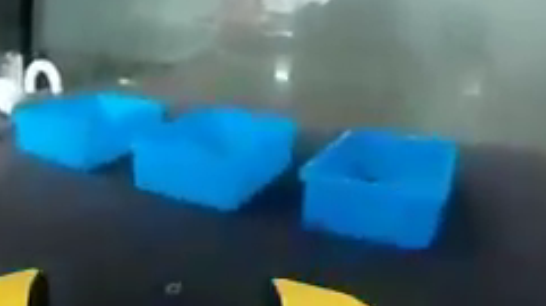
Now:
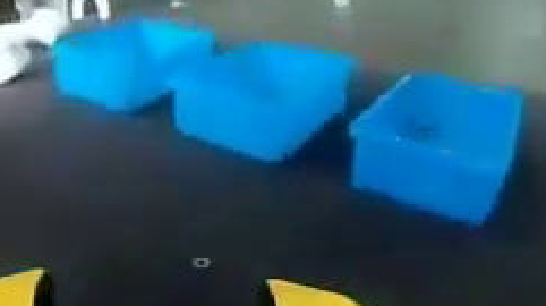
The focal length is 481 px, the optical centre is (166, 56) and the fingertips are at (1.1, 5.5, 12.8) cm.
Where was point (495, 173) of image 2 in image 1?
[434, 207]
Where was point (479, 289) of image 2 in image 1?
[429, 299]
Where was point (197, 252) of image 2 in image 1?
[170, 278]
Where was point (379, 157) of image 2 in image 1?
[328, 197]
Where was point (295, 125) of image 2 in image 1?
[248, 178]
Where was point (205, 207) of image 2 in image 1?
[169, 249]
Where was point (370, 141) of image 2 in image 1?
[320, 183]
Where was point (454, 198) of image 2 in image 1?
[400, 228]
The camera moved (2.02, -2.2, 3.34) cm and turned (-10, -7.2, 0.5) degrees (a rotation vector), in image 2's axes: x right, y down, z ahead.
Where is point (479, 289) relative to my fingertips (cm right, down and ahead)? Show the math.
Same point in image 1: (429, 299)
Lens distortion: large, but it mostly cancels out here
Corrected for the turn = (429, 299) rotated by (10, 7.2, -0.5) degrees = (493, 213)
Parallax in y = 213 - 289 = -76 px
Pixels from centre = 213 - 56 = 157 px
Depth = (focal length * move down - pixels from centre * move ahead) / parallax = (481 * (-2.2) - 157 * 3.34) / (-76) = (-1058.2 - 524.38) / (-76) = -1582.58 / (-76) = 20.8 cm
Right of the camera ~ 17.8 cm
Down from the camera ~ 13.3 cm
Offset = (right, down, depth) - fingertips = (17.8, 13.3, 20.8) - (1.1, 5.5, 12.8) = (16.7, 7.8, 8.0) cm
Would the fingertips close on that exact spot? no
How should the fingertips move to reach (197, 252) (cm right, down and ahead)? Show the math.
Same point in image 1: (170, 278)
Lens distortion: too large to triangulate
Depth by eye ~ 27.0 cm
Right of the camera ~ 1.8 cm
Down from the camera ~ 11.7 cm
Offset = (right, down, depth) - fingertips = (1.8, 11.7, 27.0) - (1.1, 5.5, 12.8) = (0.7, 6.2, 14.2) cm
Would the fingertips close on that exact spot? no
